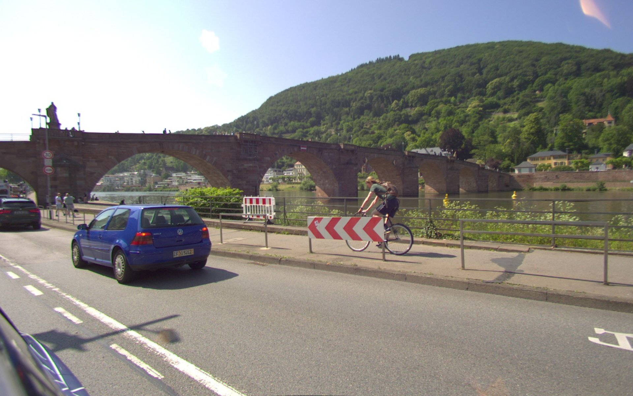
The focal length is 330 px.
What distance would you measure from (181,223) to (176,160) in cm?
5696

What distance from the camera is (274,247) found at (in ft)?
30.2

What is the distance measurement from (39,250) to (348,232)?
10.8m

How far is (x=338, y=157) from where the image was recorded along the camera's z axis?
77.7m

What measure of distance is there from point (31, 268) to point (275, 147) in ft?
192

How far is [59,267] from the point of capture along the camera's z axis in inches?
319

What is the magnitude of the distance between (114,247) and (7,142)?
47.7 m

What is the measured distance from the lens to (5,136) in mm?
39502

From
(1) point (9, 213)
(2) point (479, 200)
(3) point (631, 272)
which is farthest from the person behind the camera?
(1) point (9, 213)

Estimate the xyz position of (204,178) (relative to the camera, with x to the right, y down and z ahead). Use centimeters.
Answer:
(-2067, -348, 6339)

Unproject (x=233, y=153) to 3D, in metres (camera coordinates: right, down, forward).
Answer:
(-14.06, -7.59, 59.36)

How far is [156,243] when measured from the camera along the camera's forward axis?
5.71 m

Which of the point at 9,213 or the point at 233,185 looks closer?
the point at 9,213

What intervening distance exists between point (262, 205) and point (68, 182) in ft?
132

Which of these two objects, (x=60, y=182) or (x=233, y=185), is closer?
(x=60, y=182)

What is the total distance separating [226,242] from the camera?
9011mm

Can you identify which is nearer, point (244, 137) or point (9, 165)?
point (9, 165)

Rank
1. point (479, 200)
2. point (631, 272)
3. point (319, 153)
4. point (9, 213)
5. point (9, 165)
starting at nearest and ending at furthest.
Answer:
point (631, 272)
point (479, 200)
point (9, 213)
point (9, 165)
point (319, 153)

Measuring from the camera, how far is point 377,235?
268 inches

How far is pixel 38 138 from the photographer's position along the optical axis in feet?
136

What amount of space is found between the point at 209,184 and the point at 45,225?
4409cm

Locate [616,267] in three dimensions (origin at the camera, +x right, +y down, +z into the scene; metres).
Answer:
(5.25, 1.19, 5.67)

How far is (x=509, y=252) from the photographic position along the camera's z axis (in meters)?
7.26
